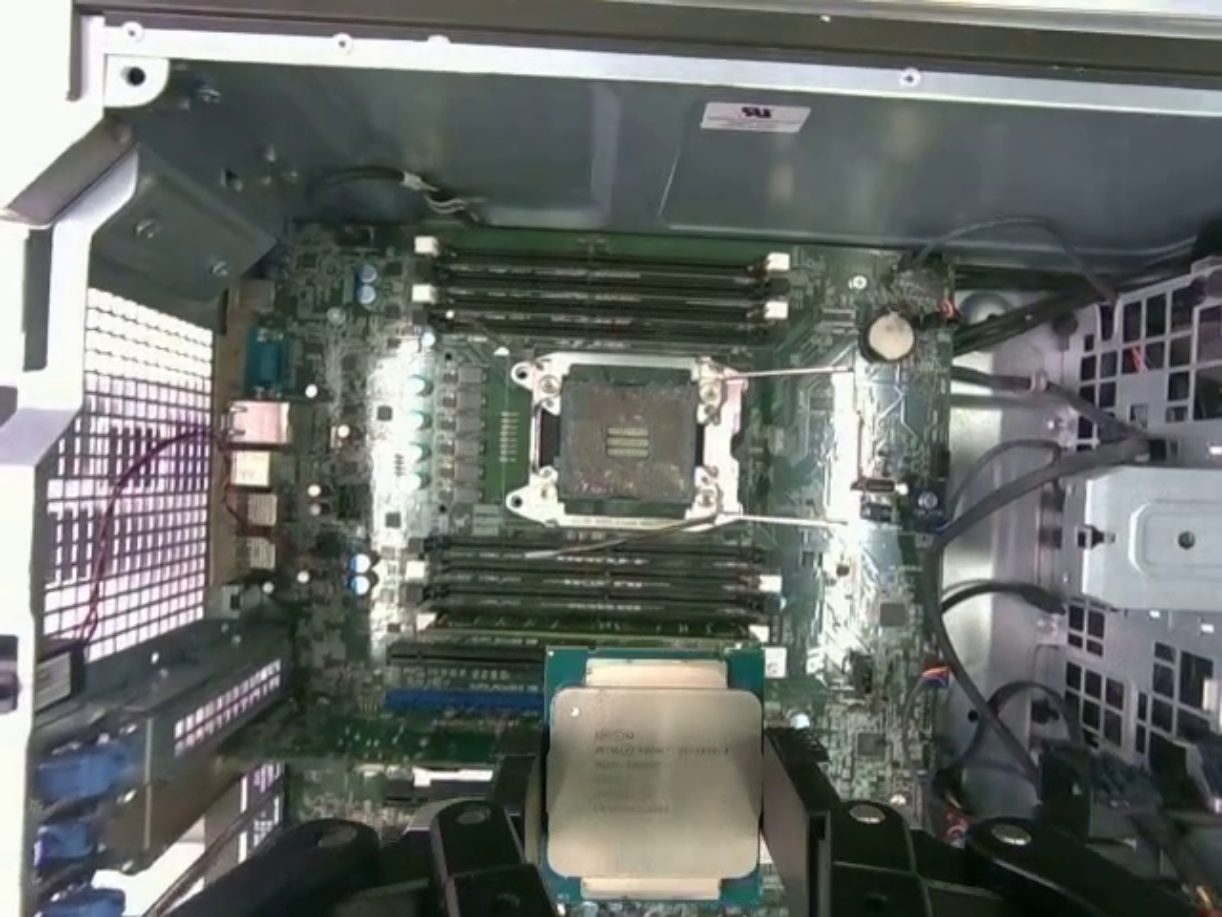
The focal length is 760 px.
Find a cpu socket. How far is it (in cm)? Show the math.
Location: (634, 430)
Opposite edges: (532, 437), (730, 446)
Apparent size = √((730 − 532)² + (446 − 437)²) = 198 px
Real size ≈ 8.6 cm
Depth = focal length × real size / apparent size = 760 × 8.6 / 198 = 33.0 cm
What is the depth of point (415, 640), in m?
0.33
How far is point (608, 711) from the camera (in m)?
0.15
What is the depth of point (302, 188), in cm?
28.5
